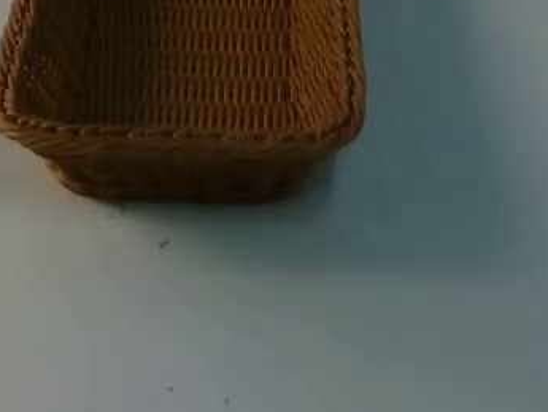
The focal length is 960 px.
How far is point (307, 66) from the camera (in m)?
0.580
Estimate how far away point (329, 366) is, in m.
0.470
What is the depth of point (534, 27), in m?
0.650
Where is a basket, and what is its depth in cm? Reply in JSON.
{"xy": [185, 32], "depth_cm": 63.7}
